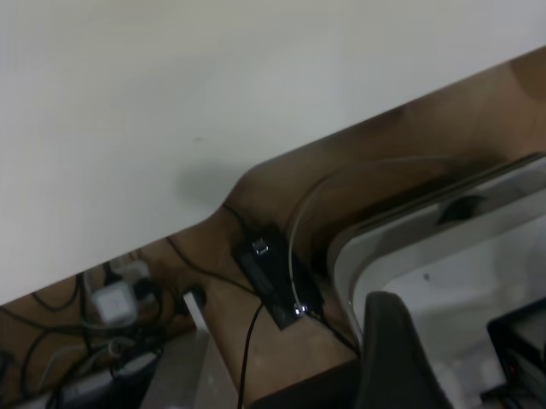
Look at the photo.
How far apart are the spot at (290,71) and the spot at (114,310) in real space, point to point? Answer in a sentence.
It comes to 31.1 inches.
Determine whether the spot at (290,71) or the spot at (119,309) is closer to the camera. Answer in a sentence.
The nearer one is the spot at (290,71).
I'd like to know the distance between the spot at (261,267) and the spot at (78,215). Tell me briefly.
Just about 27.7 inches.
Calculate the distance from the spot at (119,309) to the spot at (18,94). Tell me briefly.
About 29.2 inches.
Along the viewing direction, how far away is the spot at (78,215)? Tell me briefly.
Roughly 16.5 inches.
Please tell me the depth of the spot at (261,267) as seen from the camera. Tell me briefly.
About 43.3 inches from the camera.
distance from camera to the spot at (114,310)? Answer in a sentence.
Its depth is about 41.6 inches.
Could you figure out which of the spot at (398,175) and the spot at (18,94) is farther away? Answer in a sentence.
The spot at (398,175) is further away.
